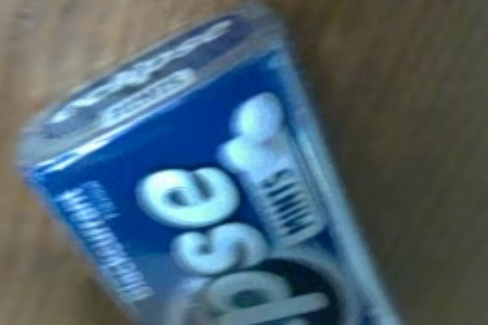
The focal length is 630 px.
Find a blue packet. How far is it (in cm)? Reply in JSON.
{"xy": [173, 162], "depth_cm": 8.3}
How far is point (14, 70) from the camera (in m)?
0.10
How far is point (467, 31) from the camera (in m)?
0.10
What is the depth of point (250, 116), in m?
0.08
